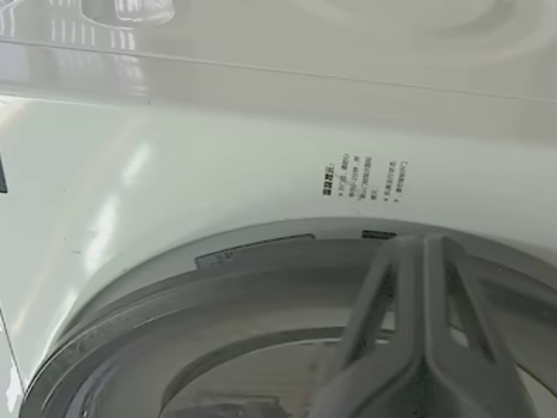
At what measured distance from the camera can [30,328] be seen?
497 mm

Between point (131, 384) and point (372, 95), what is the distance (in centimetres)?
25.6

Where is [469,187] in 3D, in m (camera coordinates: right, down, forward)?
(0.109, -0.013, 0.388)

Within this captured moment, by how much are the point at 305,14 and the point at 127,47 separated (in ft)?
0.406

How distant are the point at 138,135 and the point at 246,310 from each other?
0.395ft

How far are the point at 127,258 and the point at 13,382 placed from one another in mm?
155

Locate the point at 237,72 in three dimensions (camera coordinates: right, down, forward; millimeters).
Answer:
(-24, -80, 411)

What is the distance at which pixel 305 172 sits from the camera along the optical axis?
15.70 inches

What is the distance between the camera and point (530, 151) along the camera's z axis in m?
0.369

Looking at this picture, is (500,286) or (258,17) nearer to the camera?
(500,286)

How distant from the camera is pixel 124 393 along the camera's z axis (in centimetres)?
49.4

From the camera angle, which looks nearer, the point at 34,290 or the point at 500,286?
the point at 500,286

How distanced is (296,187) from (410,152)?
7.0 centimetres

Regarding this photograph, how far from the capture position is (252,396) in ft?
1.747

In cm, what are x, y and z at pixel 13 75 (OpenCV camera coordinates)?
(-14.0, -7.2, 39.9)

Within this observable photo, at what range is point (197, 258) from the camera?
1.413 ft

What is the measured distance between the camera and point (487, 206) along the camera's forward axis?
395 millimetres

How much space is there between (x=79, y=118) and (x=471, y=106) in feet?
0.712

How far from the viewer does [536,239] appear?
1.322ft

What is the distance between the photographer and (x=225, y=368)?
0.501 metres
